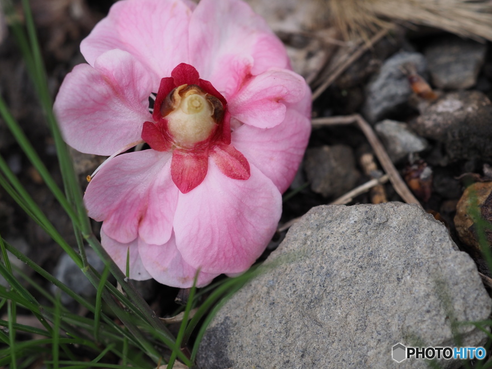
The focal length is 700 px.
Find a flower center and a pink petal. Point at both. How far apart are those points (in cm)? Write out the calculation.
Flower center: pixel (191, 114), depth: about 6.3 cm
Pink petal: pixel (226, 221), depth: about 6.3 cm
Difference across the image: about 1.0 cm
Depth difference = 6.3 - 6.3 = 0.0 cm
Total distance = sqrt(difference across the image^2 + depth difference^2) = sqrt(1.0^2 + 0.0^2) = 1.0 cm
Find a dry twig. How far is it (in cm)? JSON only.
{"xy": [376, 150], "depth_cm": 7.5}
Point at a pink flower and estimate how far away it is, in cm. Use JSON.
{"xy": [186, 133], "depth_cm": 6.4}
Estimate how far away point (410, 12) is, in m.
0.076
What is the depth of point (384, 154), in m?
0.074
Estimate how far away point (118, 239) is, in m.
0.065
